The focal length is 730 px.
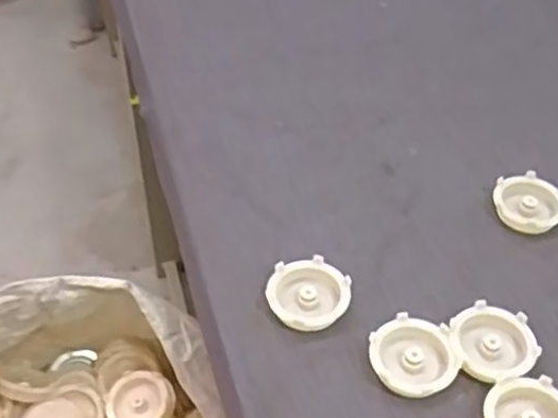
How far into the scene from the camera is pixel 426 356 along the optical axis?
48.4 centimetres

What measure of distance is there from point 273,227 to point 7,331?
26.6 cm

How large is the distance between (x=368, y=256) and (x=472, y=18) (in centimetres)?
36.2

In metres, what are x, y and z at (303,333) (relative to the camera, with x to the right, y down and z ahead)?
(0.017, 0.087, 0.508)

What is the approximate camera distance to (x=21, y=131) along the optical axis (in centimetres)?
179.5

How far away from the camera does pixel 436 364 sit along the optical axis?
19.26 inches

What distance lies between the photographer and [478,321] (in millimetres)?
509

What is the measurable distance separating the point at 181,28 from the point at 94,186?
0.891 m

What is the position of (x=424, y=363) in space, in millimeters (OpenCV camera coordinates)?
(97, 103, 482)

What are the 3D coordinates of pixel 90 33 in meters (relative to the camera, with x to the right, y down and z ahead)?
(-0.528, -0.494, 2.068)

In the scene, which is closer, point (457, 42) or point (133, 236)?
point (457, 42)

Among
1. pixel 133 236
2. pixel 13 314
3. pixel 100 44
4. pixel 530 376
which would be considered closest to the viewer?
pixel 530 376

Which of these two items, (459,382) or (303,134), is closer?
(459,382)

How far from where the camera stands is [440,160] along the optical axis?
0.642 metres

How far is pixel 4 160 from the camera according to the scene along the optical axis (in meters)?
1.703

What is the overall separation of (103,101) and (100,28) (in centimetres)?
36.0

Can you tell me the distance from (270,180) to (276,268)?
11.7 cm

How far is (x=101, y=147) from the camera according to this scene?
1699mm

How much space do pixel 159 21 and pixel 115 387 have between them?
405 millimetres

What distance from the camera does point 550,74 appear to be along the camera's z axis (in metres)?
0.713

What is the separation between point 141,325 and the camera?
706 mm

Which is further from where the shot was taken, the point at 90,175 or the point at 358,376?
the point at 90,175

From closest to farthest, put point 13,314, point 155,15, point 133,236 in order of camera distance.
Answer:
point 13,314 → point 155,15 → point 133,236
